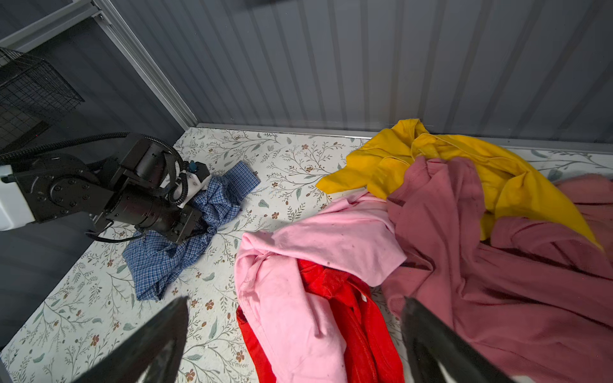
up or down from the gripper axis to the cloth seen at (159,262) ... down
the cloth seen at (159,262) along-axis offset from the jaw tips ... 248 millimetres
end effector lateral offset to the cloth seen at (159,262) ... left 258 millimetres
